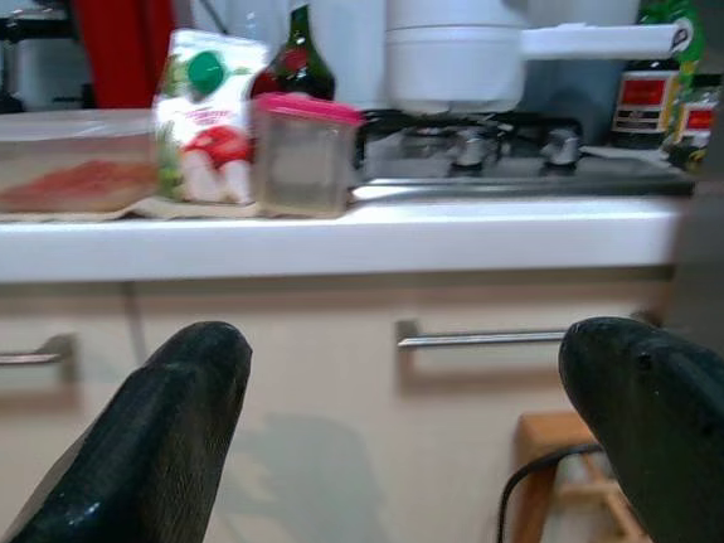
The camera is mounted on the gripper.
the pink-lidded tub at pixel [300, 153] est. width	63 mm
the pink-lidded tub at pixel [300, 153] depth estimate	309 mm
